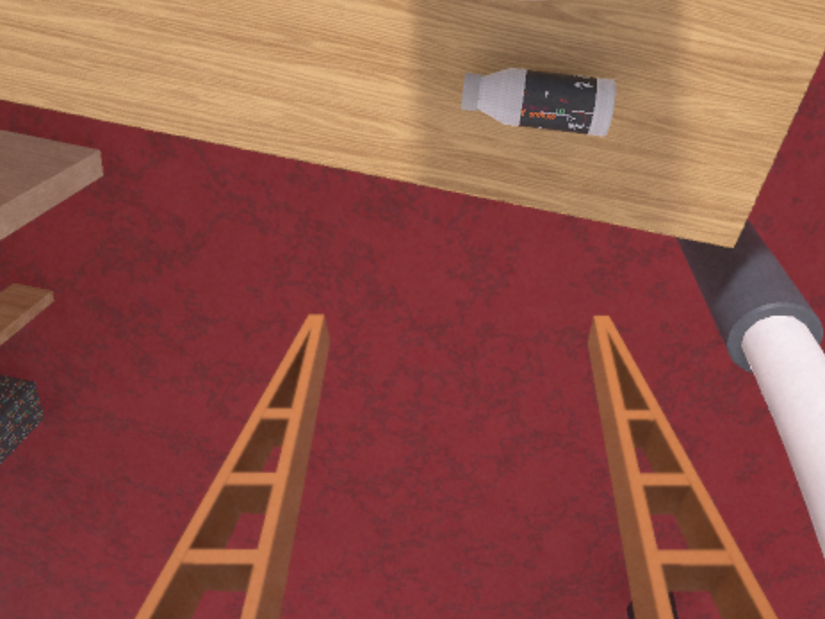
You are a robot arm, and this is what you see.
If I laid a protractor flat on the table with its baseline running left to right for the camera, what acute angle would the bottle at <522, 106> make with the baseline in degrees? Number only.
3
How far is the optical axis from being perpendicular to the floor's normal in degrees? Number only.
54
